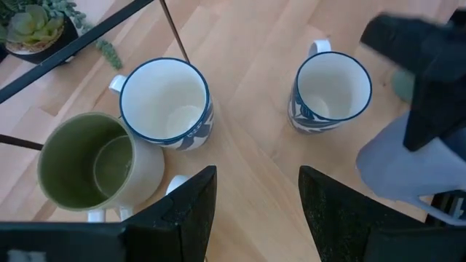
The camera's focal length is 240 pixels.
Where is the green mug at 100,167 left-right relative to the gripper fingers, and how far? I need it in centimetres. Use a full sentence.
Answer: With respect to the gripper tips, the lateral displacement of the green mug at 100,167 is 18.4 cm left.
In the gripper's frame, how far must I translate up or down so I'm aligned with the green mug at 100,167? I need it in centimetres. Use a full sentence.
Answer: In the tool frame, the vertical correction needed to align with the green mug at 100,167 is 9.0 cm down.
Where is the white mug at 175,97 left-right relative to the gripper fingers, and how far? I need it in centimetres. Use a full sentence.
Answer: With respect to the gripper tips, the lateral displacement of the white mug at 175,97 is 8.6 cm left.
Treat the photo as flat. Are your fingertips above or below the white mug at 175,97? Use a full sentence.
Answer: In the photo, the fingertips are below the white mug at 175,97.
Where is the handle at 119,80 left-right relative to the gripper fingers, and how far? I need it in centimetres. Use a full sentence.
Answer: With respect to the gripper tips, the lateral displacement of the handle at 119,80 is 13.4 cm left.
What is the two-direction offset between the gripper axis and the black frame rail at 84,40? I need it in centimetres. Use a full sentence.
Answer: To center the black frame rail at 84,40 on the tool axis, the gripper moves 13.9 cm left and 6.2 cm up.
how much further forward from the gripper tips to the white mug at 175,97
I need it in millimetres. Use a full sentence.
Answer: The forward offset of the white mug at 175,97 from the gripper's fingertips along the gripper's axis is 199 mm.
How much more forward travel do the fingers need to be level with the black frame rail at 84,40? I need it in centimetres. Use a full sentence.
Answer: Along the tool axis, the black frame rail at 84,40 sits beyond the tool tip by 11.8 cm.
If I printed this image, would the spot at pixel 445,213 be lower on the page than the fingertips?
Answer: Yes.
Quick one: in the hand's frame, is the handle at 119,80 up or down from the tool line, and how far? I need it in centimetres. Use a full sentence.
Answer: For the arm to point straight at the handle at 119,80, its up/down shift in the end effector's frame is 2.3 cm up.
